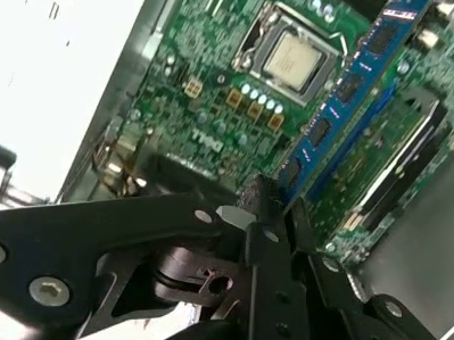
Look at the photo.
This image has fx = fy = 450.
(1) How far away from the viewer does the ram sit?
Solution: The estimated depth of the ram from the camera is 0.152 m.
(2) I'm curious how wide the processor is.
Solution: The span of the processor from edge to edge is 0.036 m.
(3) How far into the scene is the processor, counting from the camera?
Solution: From the look of it, the processor is 0.323 m from the camera.
